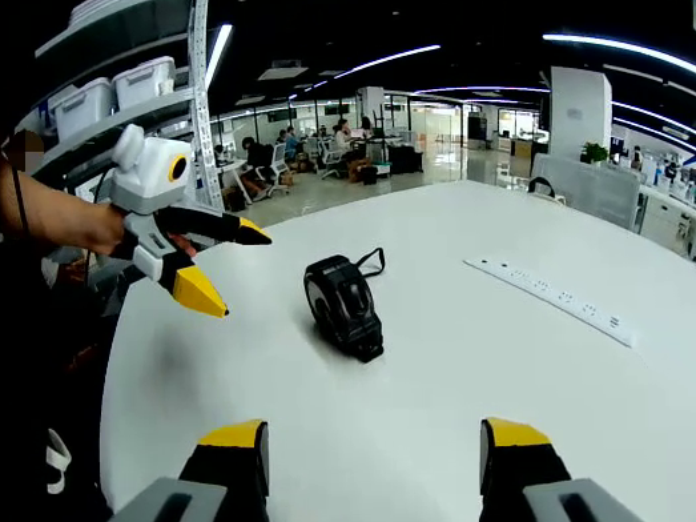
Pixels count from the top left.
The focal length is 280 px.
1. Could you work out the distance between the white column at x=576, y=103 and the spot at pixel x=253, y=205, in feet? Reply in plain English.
Straight-line distance, the white column at x=576, y=103 to the spot at pixel x=253, y=205: 18.4 feet.
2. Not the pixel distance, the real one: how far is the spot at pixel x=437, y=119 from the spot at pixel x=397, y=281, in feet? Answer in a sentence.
The direct distance between the spot at pixel x=437, y=119 and the spot at pixel x=397, y=281 works out to 20.6 feet.
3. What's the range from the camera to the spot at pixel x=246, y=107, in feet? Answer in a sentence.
The spot at pixel x=246, y=107 appears at a camera distance of 17.6 feet.
